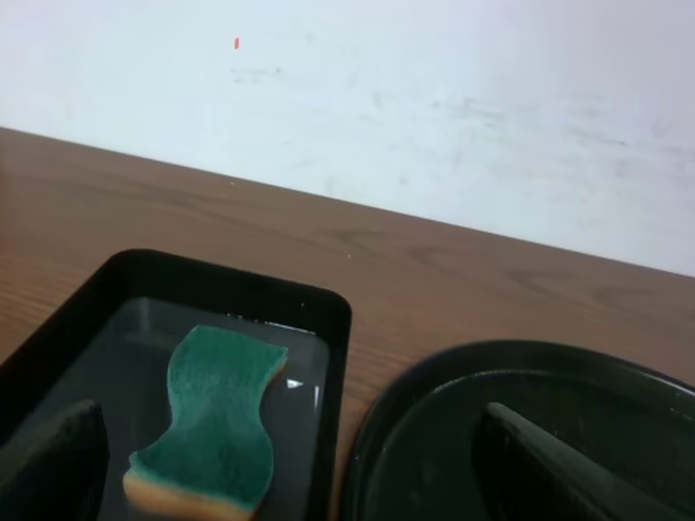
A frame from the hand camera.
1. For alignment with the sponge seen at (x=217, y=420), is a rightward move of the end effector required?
no
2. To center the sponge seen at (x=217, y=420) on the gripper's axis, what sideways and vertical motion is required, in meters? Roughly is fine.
left: 0.04; down: 0.12
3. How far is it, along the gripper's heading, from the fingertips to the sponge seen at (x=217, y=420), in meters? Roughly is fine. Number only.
0.12
